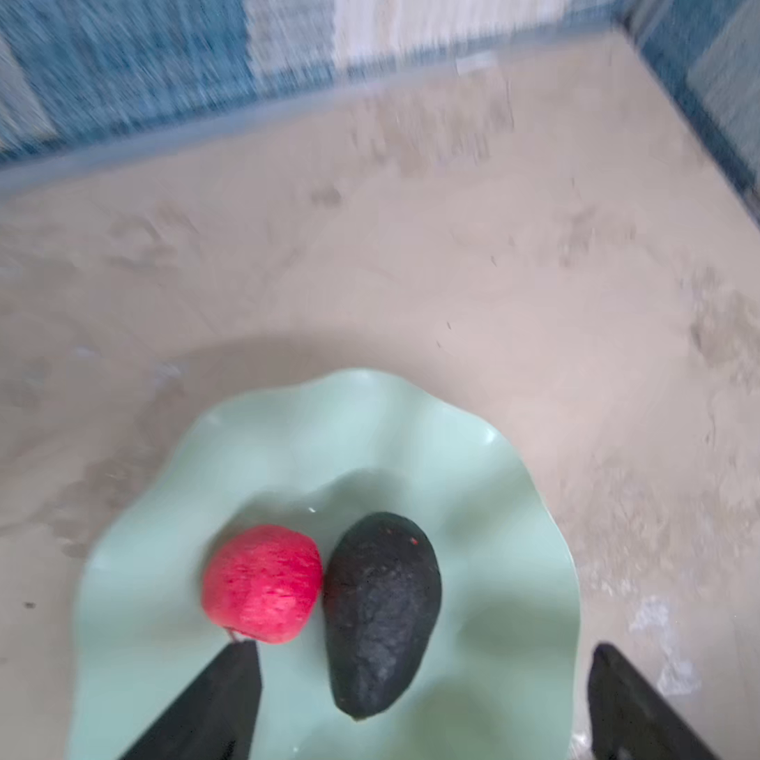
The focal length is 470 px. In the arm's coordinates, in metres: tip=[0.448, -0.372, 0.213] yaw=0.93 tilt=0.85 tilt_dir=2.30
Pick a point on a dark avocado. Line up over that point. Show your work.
Dark avocado: at (381, 608)
Where the gripper would land: (352, 629)
Gap right in the image ≈ 0.013 m
Gap up in the image ≈ 0.008 m
Image right, in the arm's axes = (cos(yaw), sin(yaw)) = (cos(0.93), sin(0.93)) = (0.598, 0.802)
Image up, in the arm's axes = (-sin(yaw), cos(yaw)) = (-0.802, 0.598)
Move = gap right × image right + gap up × image up = 0.013 × (0.598, 0.802) + 0.008 × (-0.802, 0.598) = (0.001, 0.015) m
New position = tip + move = (0.448, -0.372) + (0.001, 0.015) = (0.449, -0.357) m
Distance to move = √(0.001² + 0.015²) = 0.015 m
Lined up before the move (within 0.02 m)? 0.015 < 0.02, so yes
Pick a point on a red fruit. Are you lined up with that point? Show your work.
Red fruit: at (261, 582)
Where the gripper would land: (352, 629)
Gap right in the image ≈ -0.044 m
Gap up in the image ≈ 0.020 m
Image right, in the arm's axes = (cos(yaw), sin(yaw)) = (cos(0.93), sin(0.93)) = (0.598, 0.802)
Image up, in the arm's axes = (-sin(yaw), cos(yaw)) = (-0.802, 0.598)
Move = gap right × image right + gap up × image up = -0.044 × (0.598, 0.802) + 0.020 × (-0.802, 0.598) = (-0.042, -0.023) m
New position = tip + move = (0.448, -0.372) + (-0.042, -0.023) = (0.406, -0.395) m
Distance to move = √((-0.042)² + (-0.023)²) = 0.048 m
Lined up (within 0.02 m)? 0.048 ≥ 0.02, so no
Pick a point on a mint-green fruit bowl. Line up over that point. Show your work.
Mint-green fruit bowl: at (465, 470)
Where the gripper would land: (352, 629)
Gap right in the image ≈ 0.062 m
Gap up in the image ≈ 0.076 m
Image right, in the arm's axes = (cos(yaw), sin(yaw)) = (cos(0.93), sin(0.93)) = (0.598, 0.802)
Image up, in the arm's axes = (-sin(yaw), cos(yaw)) = (-0.802, 0.598)
Move = gap right × image right + gap up × image up = 0.062 × (0.598, 0.802) + 0.076 × (-0.802, 0.598) = (-0.024, 0.095) m
New position = tip + move = (0.448, -0.372) + (-0.024, 0.095) = (0.424, -0.277) m
Distance to move = √((-0.024)² + 0.095²) = 0.098 m
Lined up before the move (within 0.02 m)? 0.098 ≥ 0.02, so no
